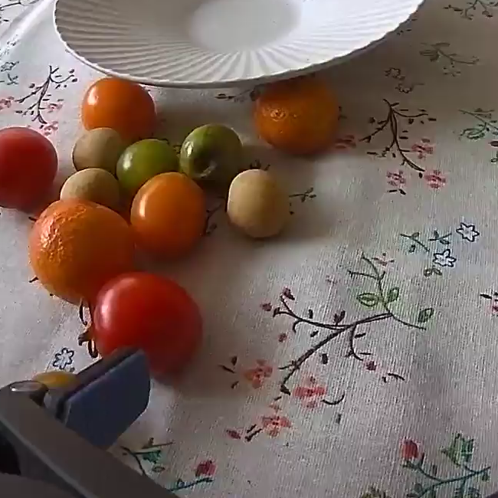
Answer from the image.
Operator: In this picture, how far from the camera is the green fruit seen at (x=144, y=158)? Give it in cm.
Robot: Approximately 23.0cm.
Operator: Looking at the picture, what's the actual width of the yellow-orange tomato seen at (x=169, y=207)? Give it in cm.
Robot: Approximately 2.9cm.
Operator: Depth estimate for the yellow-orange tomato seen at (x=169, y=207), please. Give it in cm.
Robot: Approximately 21.1cm.
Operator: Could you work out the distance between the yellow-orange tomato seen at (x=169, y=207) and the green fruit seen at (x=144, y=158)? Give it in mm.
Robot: Approximately 33mm.
